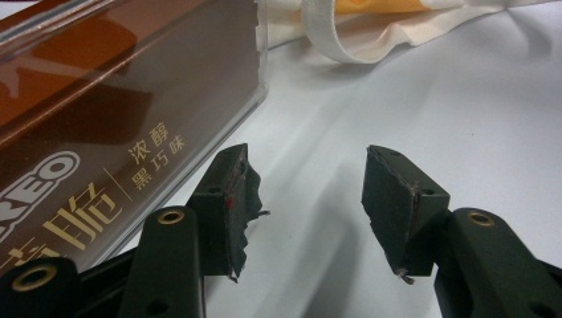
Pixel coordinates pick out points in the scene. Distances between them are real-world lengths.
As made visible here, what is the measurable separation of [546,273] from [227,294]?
8.8cm

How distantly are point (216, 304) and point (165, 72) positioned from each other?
0.080 metres

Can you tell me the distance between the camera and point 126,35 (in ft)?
0.245

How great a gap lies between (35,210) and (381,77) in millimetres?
167

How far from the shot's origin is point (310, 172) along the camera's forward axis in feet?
0.431

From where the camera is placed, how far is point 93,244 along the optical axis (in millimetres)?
94

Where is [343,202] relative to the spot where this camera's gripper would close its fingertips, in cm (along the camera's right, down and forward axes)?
(1.7, 1.1, 1.0)

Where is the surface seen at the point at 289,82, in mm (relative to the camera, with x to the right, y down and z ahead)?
(5, -44, 165)

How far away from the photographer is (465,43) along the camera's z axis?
0.192m

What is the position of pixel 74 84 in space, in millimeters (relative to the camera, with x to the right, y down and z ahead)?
(-49, -18, 68)

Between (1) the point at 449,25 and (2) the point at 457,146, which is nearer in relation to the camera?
(2) the point at 457,146

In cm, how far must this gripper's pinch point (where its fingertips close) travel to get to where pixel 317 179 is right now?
1.7

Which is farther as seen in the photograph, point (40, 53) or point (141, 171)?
point (141, 171)

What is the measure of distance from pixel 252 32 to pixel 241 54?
0.42 inches

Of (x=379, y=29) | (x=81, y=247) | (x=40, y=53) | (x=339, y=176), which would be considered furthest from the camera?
(x=379, y=29)

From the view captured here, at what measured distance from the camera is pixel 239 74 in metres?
0.128

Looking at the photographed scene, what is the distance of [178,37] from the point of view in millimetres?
90

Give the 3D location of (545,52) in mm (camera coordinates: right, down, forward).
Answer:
(173, -70, 188)

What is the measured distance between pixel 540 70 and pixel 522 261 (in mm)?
184

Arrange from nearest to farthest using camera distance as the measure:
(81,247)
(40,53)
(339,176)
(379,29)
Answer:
1. (40,53)
2. (81,247)
3. (339,176)
4. (379,29)

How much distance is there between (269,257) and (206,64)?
76 millimetres

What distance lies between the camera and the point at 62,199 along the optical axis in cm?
7.8

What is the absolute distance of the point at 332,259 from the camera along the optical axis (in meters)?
0.110

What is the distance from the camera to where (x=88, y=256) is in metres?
0.094

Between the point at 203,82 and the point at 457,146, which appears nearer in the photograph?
the point at 203,82

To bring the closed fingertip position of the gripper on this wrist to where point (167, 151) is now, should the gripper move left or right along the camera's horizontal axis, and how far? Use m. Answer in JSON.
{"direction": "left", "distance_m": 0.052}

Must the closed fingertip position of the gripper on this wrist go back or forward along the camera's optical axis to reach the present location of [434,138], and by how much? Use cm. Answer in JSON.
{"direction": "forward", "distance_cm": 3.1}
